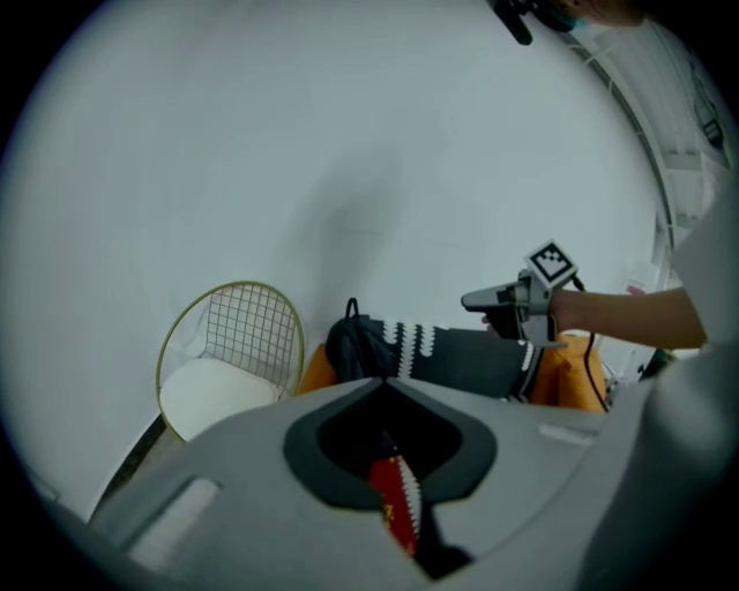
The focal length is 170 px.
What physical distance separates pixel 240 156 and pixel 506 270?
1022 millimetres

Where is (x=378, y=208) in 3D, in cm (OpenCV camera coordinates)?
(1.6, -26.7, 51.1)

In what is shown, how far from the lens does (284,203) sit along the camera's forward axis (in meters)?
0.46

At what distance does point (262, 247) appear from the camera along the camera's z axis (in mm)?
488

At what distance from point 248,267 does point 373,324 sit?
18.22 inches

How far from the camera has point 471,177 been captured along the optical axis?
19.47 inches

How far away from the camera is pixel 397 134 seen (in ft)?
1.45

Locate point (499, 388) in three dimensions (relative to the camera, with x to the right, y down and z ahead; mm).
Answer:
(660, 496, 725)

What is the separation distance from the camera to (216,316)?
20.30 inches

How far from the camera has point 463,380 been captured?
70.9 centimetres

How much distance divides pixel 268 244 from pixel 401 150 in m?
0.52

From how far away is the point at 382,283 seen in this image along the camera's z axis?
0.58 metres

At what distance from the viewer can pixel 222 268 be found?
477mm

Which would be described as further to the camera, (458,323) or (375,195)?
(458,323)

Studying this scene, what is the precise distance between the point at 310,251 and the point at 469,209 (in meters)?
0.55

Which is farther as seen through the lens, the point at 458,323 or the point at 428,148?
the point at 458,323

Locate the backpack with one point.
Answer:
(358,346)
